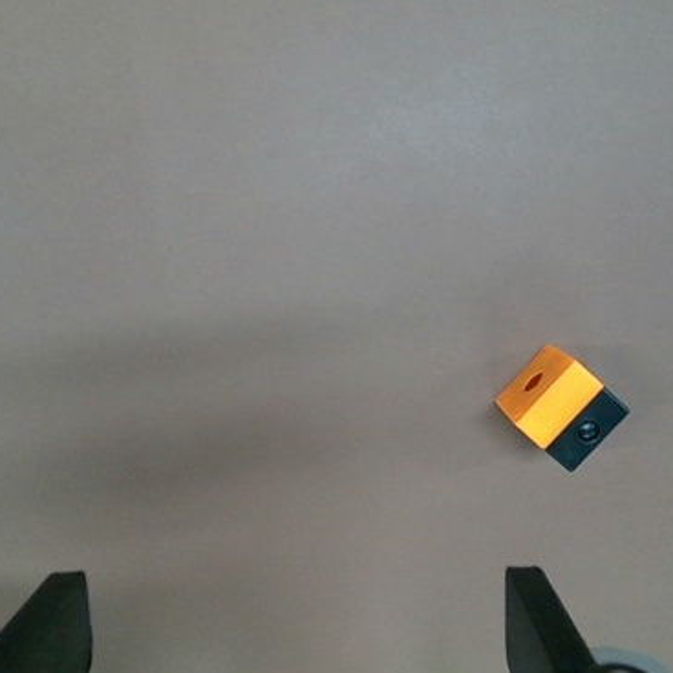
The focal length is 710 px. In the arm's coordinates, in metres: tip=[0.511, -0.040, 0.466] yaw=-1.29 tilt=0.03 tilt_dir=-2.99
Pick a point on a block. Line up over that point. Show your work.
Block: pixel (553, 401)
Going straight down, the gripper lands at: (329, 312)
Error right in the image ≈ 0.179 m
Error up in the image ≈ -0.064 m
Image right, in the arm's axes = (cos(yaw), sin(yaw)) = (cos(-1.29), sin(-1.29)) = (0.277, -0.961)
Image up, in the arm's axes = (-sin(yaw), cos(yaw)) = (0.961, 0.277)
Move = error right * image right + error up * image up = 0.179 * (0.277, -0.961) + (-0.064) * (0.961, 0.277) = (-0.012, -0.190) m
New position = tip + move = (0.511, -0.040) + (-0.012, -0.190) = (0.499, -0.230) m
Distance to move = sqrt((-0.012)^2 + (-0.190)^2) = 0.190 m
Lined up already (within 0.02 m)? 0.190 >= 0.02, so no
